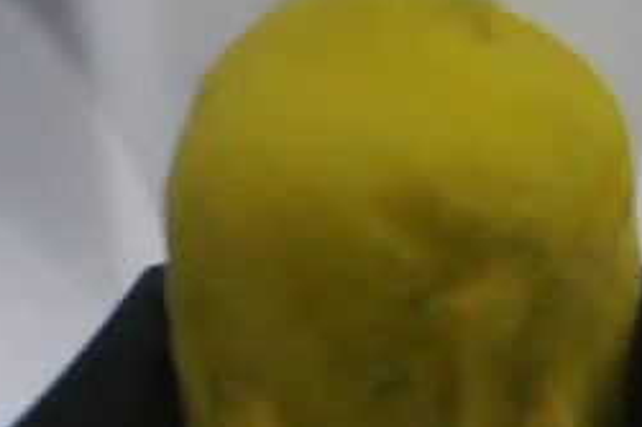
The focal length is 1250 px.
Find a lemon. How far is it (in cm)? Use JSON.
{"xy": [405, 282], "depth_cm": 9.7}
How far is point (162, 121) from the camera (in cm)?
13.4
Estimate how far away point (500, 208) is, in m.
0.099
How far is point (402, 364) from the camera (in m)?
0.098
